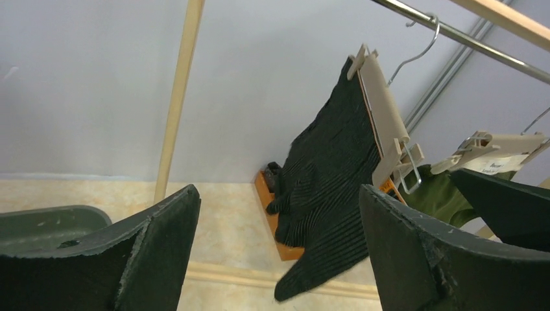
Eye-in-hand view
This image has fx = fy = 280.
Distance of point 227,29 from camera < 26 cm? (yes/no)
no
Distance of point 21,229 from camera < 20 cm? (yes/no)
no
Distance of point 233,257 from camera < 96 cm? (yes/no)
yes
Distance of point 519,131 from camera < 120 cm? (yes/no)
yes
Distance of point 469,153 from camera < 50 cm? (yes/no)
yes
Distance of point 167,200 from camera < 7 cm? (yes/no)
no
